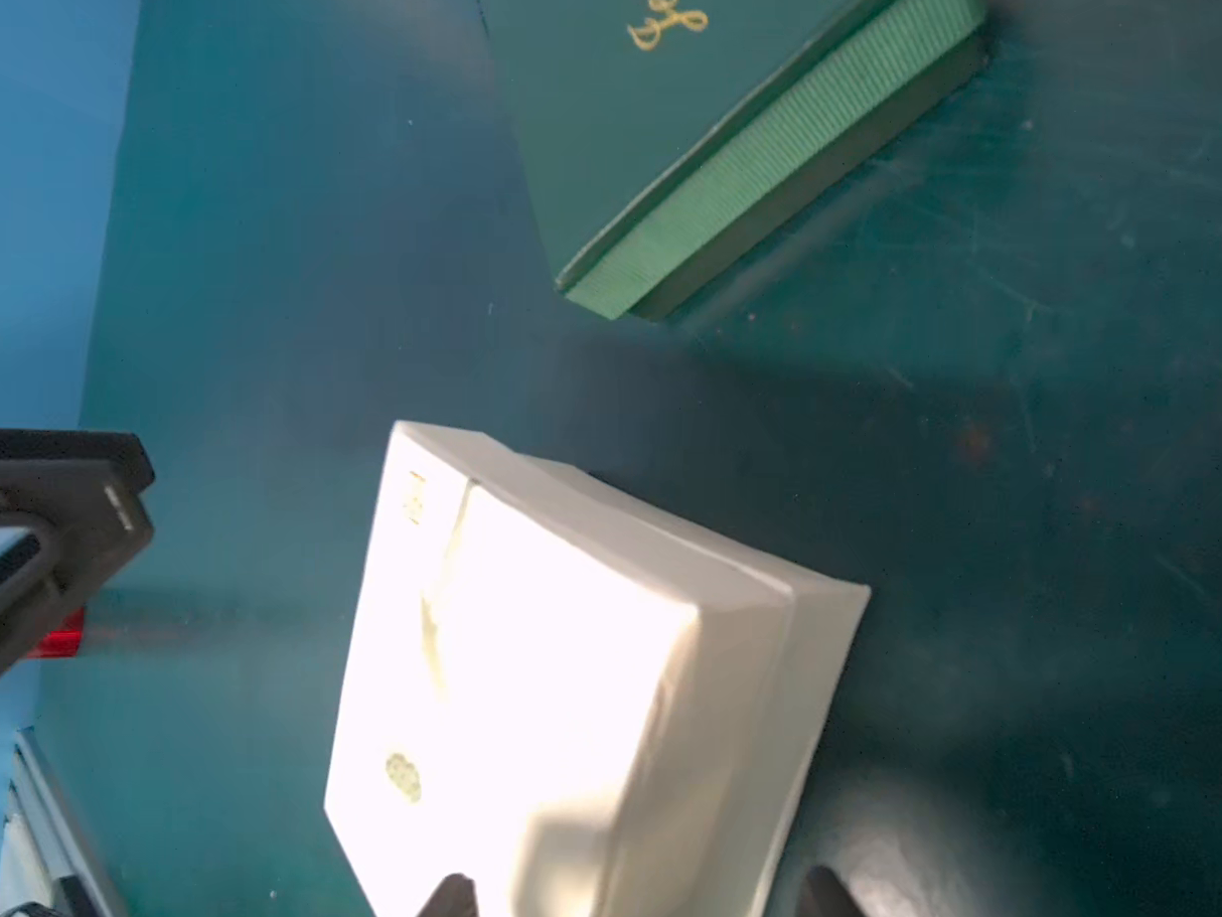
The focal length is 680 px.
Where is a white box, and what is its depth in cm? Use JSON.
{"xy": [593, 664], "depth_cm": 9.8}
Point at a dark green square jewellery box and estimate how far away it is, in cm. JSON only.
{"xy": [700, 86], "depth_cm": 12.1}
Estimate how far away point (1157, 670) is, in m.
0.100
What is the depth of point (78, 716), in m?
0.461
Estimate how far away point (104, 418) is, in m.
0.489
